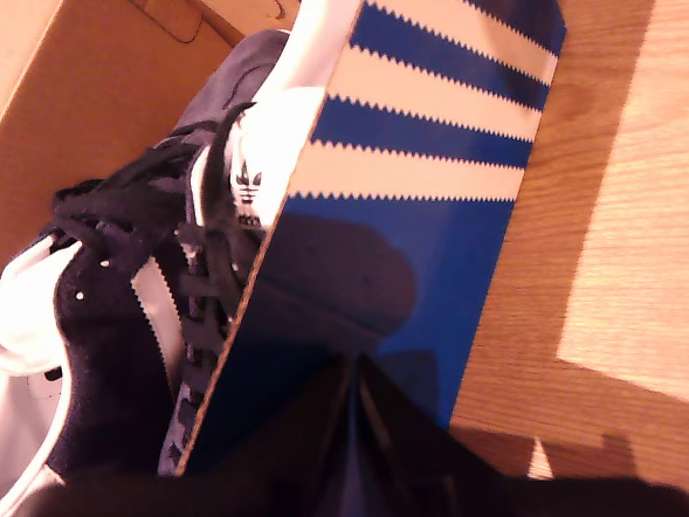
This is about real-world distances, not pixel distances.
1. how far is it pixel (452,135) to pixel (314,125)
62 mm
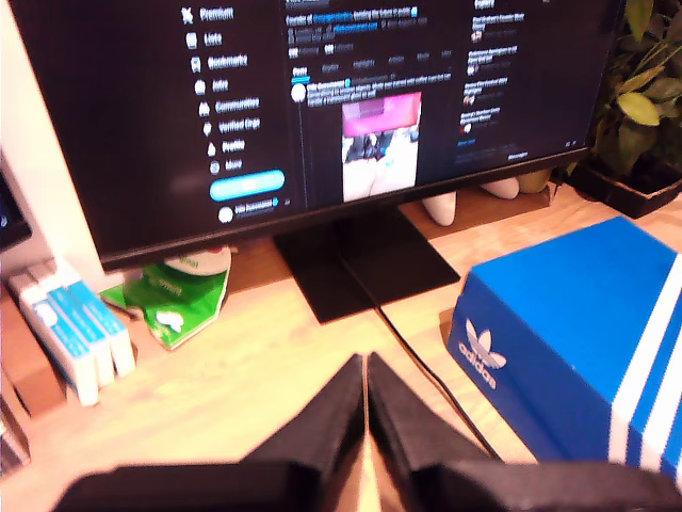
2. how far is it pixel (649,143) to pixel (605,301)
339 mm
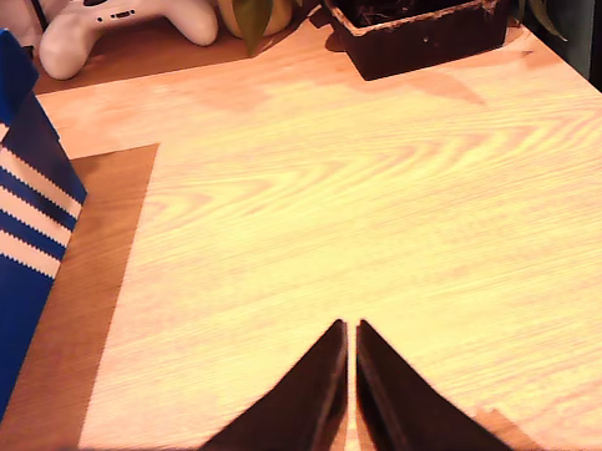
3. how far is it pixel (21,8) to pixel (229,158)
326 mm
